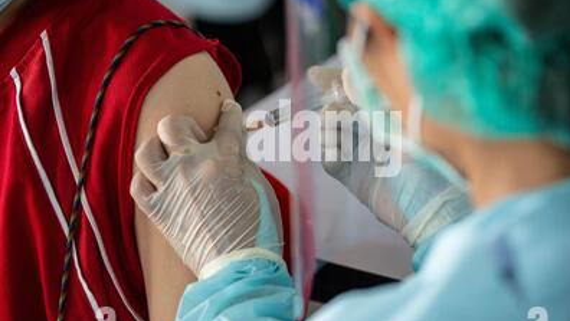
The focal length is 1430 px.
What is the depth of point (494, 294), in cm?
97.5
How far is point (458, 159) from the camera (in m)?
1.018
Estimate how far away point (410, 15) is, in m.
0.981
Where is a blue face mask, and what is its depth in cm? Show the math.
Location: (380, 104)
Edges: (340, 42), (461, 187)
Size in pixels = √((461 − 340)² + (187 − 42)²) = 189 px
True size ≈ 14.0 cm
Depth = focal length × true size / size in pixels = 1430 × 14.0 / 189 = 105.9 cm
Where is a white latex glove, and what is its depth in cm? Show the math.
Location: (207, 193)
Edges: (160, 121), (251, 256)
Size in pixels = √((251 − 160)² + (256 − 121)²) = 163 px
True size ≈ 14.7 cm
Depth = focal length × true size / size in pixels = 1430 × 14.7 / 163 = 129.0 cm
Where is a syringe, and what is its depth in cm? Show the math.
Location: (305, 102)
Edges: (245, 128), (343, 89)
Size in pixels = √((343 − 245)² + (128 − 89)²) = 105 px
True size ≈ 10.2 cm
Depth = focal length × true size / size in pixels = 1430 × 10.2 / 105 = 138.9 cm
